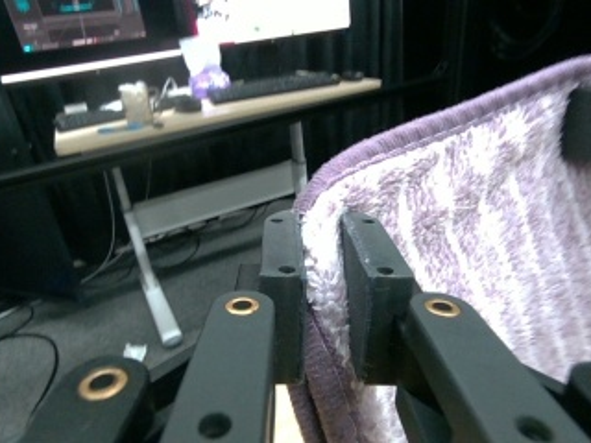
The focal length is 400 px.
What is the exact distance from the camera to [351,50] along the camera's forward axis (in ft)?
7.295

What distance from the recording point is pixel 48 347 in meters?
1.411

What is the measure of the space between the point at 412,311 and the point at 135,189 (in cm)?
182.7

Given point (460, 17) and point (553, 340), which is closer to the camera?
point (553, 340)

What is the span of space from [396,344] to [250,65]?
5.380ft

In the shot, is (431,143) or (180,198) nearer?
(431,143)

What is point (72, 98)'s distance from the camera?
159.4 centimetres

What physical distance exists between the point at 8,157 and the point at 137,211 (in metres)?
0.459

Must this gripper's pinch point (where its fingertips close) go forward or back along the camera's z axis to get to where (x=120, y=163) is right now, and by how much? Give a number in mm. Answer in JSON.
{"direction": "forward", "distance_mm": 782}

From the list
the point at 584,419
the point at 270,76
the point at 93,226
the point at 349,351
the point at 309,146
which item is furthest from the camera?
the point at 309,146

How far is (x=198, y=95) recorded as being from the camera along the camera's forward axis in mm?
1347

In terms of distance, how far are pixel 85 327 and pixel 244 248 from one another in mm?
752

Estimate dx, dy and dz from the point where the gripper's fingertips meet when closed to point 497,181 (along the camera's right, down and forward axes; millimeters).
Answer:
(59, -20, 16)

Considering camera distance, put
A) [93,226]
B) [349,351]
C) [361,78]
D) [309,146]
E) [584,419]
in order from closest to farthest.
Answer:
1. [584,419]
2. [349,351]
3. [361,78]
4. [93,226]
5. [309,146]

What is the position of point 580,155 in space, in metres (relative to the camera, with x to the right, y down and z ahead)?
(0.087, -0.020, 0.126)

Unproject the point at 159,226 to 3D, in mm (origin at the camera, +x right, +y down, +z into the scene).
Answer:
(-548, 19, 1593)

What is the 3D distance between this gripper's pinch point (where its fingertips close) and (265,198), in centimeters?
168.8

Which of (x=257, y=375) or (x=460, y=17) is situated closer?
(x=257, y=375)

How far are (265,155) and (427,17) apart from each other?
3.389 feet

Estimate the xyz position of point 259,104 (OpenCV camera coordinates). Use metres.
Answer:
(-0.109, -0.350, 1.194)

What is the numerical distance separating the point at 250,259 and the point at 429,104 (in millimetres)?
981

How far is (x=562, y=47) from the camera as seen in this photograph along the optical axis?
115.7 cm

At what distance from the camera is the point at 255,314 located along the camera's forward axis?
0.065 metres

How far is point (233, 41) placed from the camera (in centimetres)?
142.2

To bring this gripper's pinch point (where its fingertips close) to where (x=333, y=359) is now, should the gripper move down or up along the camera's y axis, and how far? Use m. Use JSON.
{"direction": "down", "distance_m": 0.023}

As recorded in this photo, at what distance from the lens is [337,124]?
7.504 feet

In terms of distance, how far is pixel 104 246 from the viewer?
182.3 centimetres
